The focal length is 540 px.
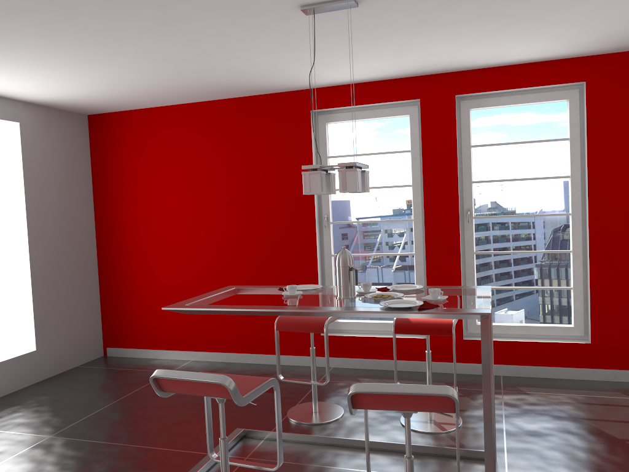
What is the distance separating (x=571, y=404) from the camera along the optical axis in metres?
3.93

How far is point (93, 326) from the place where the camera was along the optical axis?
5.80 metres

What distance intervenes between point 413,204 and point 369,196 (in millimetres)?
411

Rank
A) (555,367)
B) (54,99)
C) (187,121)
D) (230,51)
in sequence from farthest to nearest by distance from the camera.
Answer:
(187,121) > (54,99) > (555,367) > (230,51)

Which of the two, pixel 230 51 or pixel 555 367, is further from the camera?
pixel 555 367

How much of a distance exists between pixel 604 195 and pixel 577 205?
0.22m

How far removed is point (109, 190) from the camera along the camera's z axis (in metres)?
5.78

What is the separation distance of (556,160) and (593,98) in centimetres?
55

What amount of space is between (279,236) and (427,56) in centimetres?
212

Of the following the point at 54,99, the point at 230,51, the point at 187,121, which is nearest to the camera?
the point at 230,51

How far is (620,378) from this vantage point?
14.3ft

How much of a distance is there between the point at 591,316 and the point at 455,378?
5.43 feet

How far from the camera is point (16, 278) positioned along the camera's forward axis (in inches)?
200

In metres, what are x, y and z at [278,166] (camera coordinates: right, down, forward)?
(-0.34, -0.66, 5.17)

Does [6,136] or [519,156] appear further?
[6,136]

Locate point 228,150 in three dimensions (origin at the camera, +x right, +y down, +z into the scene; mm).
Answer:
(-837, -837, 5319)

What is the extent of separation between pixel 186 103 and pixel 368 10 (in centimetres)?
284

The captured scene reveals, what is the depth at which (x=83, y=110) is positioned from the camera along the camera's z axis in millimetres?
5545

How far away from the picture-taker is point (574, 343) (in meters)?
4.47

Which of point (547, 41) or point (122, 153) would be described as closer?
point (547, 41)

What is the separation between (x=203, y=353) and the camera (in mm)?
5532

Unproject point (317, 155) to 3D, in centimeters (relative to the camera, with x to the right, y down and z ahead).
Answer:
(3, -76, 518)

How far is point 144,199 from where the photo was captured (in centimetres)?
565
